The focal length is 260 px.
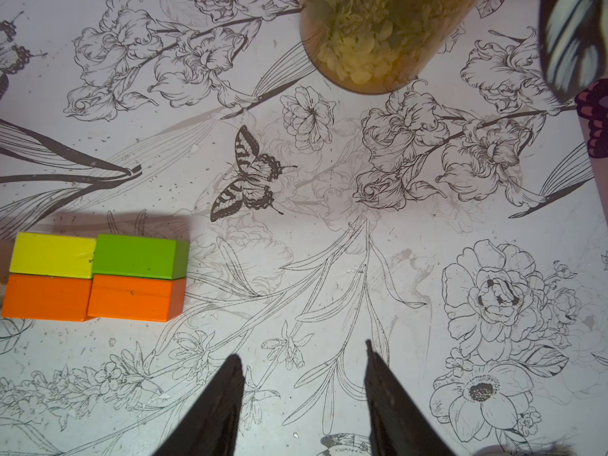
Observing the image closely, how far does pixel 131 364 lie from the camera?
0.724 ft

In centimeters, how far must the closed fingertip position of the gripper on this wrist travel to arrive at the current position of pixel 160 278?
15.6

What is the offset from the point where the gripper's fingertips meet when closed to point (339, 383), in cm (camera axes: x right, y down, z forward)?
(3.1, 8.1, 13.5)

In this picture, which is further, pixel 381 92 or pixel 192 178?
pixel 381 92

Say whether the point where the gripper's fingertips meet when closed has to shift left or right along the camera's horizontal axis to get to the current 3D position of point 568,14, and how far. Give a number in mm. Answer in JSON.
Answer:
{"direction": "right", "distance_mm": 96}

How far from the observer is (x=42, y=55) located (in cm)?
24.5

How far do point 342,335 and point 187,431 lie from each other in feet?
0.621

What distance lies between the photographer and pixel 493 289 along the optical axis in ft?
0.823

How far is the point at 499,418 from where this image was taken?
23.8 centimetres

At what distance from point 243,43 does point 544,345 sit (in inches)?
16.09

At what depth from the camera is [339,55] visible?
0.232 meters

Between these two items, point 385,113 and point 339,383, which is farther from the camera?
point 385,113

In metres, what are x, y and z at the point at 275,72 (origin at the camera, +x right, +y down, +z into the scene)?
(-0.029, -0.149, 0.260)

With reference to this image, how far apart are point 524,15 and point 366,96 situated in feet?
0.699

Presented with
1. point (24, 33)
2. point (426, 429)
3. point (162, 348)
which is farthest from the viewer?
point (24, 33)

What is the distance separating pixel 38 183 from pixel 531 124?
1.613ft

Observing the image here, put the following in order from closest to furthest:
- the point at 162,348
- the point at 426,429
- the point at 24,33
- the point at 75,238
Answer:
the point at 426,429 < the point at 75,238 < the point at 162,348 < the point at 24,33

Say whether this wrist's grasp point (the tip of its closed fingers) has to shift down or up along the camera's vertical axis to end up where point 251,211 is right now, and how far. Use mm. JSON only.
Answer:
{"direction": "up", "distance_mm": 64}

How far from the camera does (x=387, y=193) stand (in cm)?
25.4

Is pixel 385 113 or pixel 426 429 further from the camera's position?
pixel 385 113

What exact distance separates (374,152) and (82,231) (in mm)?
282

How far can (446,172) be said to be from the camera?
0.855 ft

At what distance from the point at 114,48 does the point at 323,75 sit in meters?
0.210

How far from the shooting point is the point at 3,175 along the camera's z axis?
0.230 meters

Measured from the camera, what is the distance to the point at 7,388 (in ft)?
0.695

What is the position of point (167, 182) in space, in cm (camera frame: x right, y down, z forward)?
(-12.8, -4.0, 24.0)

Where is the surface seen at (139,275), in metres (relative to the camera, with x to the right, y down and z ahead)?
(-0.129, 0.034, 0.200)
